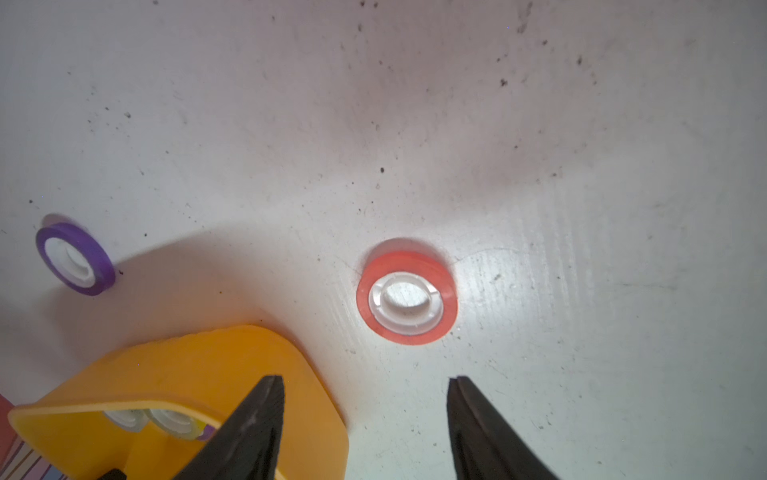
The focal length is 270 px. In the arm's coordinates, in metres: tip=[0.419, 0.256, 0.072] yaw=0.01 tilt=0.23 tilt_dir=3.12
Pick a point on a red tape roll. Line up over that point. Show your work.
Red tape roll: at (406, 299)
Spot straight below the gripper: (399, 290)
Error right in the picture ≈ 0.005 m
Error up in the picture ≈ -0.005 m
Picture right, in the arm's axes = (cos(yaw), sin(yaw)) = (cos(0.01), sin(0.01)) = (1.000, 0.010)
Picture up, in the arm's axes = (-sin(yaw), cos(yaw)) = (-0.010, 1.000)
Move = error right · picture right + error up · picture up = 0.005 · (1.000, 0.010) + (-0.005) · (-0.010, 1.000) = (0.005, -0.005) m
Target = tip + move = (0.419, 0.256) + (0.005, -0.005) = (0.424, 0.251) m
Length of the move = √(0.005² + (-0.005)²) = 0.007 m
Already lined up (within 0.02 m)? 0.007 < 0.02, so yes
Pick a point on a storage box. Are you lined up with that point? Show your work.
Storage box: at (199, 365)
Spot straight below the gripper: (399, 290)
Error right in the picture ≈ -0.107 m
Error up in the picture ≈ -0.040 m
Picture right, in the arm's axes = (cos(yaw), sin(yaw)) = (cos(0.01), sin(0.01)) = (1.000, 0.010)
Picture up, in the arm's axes = (-sin(yaw), cos(yaw)) = (-0.010, 1.000)
Move = error right · picture right + error up · picture up = -0.107 · (1.000, 0.010) + (-0.040) · (-0.010, 1.000) = (-0.107, -0.041) m
Target = tip + move = (0.419, 0.256) + (-0.107, -0.041) = (0.312, 0.215) m
Length of the move = √((-0.107)² + (-0.041)²) = 0.115 m
Lined up (within 0.02 m)? 0.115 ≥ 0.02, so no
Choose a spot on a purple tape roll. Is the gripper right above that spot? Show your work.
Purple tape roll: at (75, 257)
Spot straight below the gripper: (399, 290)
Error right in the picture ≈ -0.242 m
Error up in the picture ≈ -0.013 m (measured in the arm's xy plane; from this camera angle, the point appears above the landing spot)
Picture right, in the arm's axes = (cos(yaw), sin(yaw)) = (cos(0.01), sin(0.01)) = (1.000, 0.010)
Picture up, in the arm's axes = (-sin(yaw), cos(yaw)) = (-0.010, 1.000)
Move = error right · picture right + error up · picture up = -0.242 · (1.000, 0.010) + (-0.013) · (-0.010, 1.000) = (-0.242, -0.015) m
Target = tip + move = (0.419, 0.256) + (-0.242, -0.015) = (0.177, 0.241) m
Length of the move = √((-0.242)² + (-0.015)²) = 0.242 m
Lined up (within 0.02 m)? 0.242 ≥ 0.02, so no
